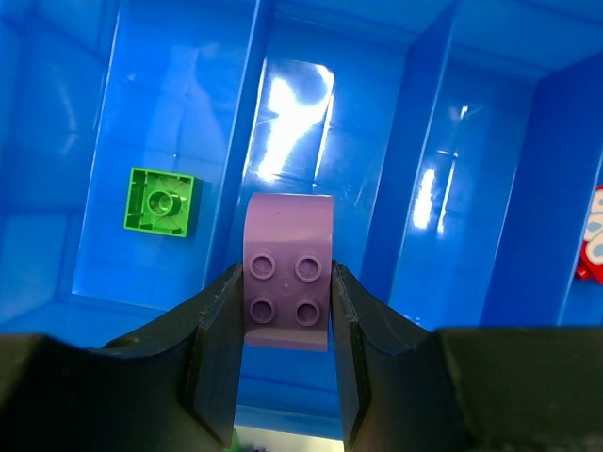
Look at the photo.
In camera terms, the target is the blue tray seen at [415, 141]: what left/right, up/down and forward/back move should the purple lego seen at [287, 273] make to get there? (Unit: inches) Answer: 2.2 in to the right, 2.2 in up, 1.4 in forward.
Is the width of the purple lego seen at [287, 273] smaller than 0.5 in? Answer: No.
What vertical direction in the picture is the small green lego seen at [160, 201] from the purple lego seen at [287, 273], up or down? Answer: Up.
If the robot picked up the small green lego seen at [160, 201], would it need to carry it left or right to reach the purple lego seen at [287, 273]? Answer: Right.
